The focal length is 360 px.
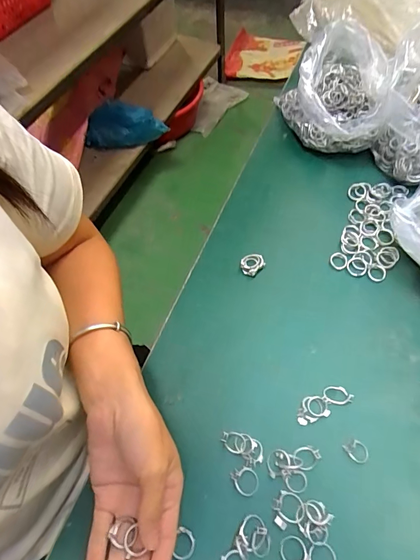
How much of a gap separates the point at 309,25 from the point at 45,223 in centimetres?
60.2

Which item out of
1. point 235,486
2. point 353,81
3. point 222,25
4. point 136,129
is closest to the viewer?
point 235,486

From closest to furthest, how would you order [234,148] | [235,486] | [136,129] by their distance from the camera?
1. [235,486]
2. [136,129]
3. [234,148]

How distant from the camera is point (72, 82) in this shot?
1.209 m

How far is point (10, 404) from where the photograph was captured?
214mm

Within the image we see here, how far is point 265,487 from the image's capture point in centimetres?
30.8

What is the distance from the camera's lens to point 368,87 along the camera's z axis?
1.536 feet

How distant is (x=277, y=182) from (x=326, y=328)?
8.52 inches

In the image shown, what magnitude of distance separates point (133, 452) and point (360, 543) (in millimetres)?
199

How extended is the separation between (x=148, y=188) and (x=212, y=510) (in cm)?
126.9

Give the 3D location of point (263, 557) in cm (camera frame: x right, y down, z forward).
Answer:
(4.2, 21.8, 28.4)

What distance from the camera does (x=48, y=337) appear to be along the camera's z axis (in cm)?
24.9

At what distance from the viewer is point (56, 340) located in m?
0.259

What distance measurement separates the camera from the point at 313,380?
1.169 feet

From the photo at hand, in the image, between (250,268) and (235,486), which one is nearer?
(235,486)

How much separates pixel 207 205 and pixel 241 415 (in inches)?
44.55

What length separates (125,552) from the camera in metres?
0.261

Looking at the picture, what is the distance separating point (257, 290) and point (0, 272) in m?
0.266

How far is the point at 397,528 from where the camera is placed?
0.972ft

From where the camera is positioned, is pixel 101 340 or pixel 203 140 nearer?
pixel 101 340

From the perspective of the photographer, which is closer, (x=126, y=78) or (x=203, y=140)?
(x=126, y=78)

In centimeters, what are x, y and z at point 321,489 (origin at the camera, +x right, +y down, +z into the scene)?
(9.5, 18.0, 30.9)

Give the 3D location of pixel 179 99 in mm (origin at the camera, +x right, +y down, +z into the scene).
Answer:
(-117, -691, 1377)
